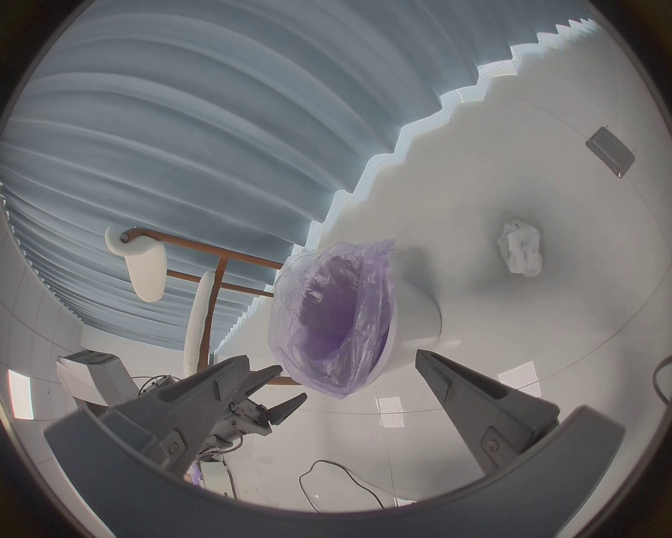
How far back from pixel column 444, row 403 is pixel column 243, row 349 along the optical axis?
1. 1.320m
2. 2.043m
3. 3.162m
1. 1.320m

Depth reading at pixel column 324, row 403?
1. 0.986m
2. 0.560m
2. 0.560m

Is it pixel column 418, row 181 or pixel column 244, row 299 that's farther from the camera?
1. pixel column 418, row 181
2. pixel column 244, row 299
2. pixel column 244, row 299

